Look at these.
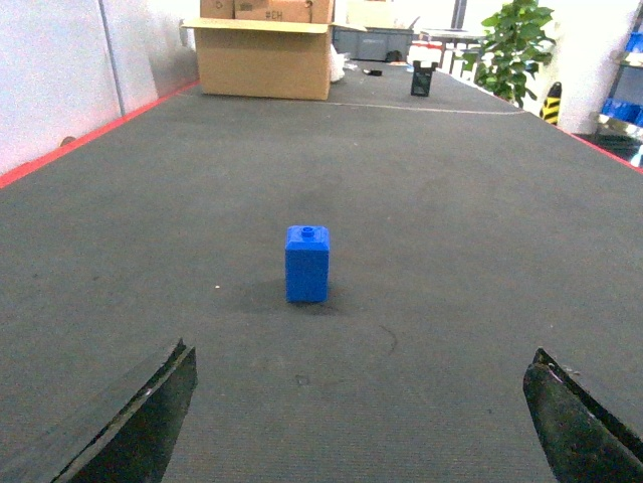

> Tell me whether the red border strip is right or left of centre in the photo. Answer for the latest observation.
Left.
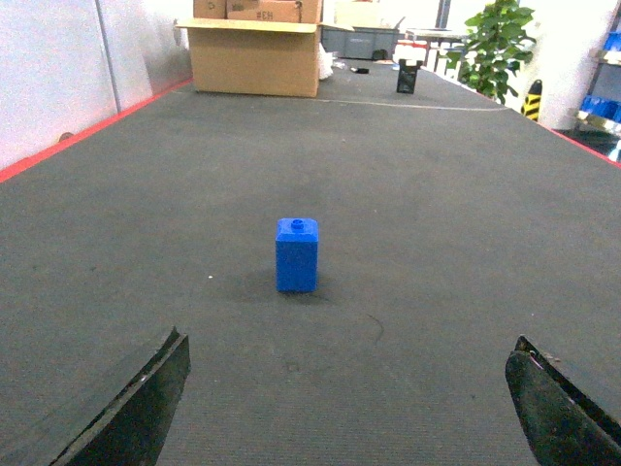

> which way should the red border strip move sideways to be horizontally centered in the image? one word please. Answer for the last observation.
Right.
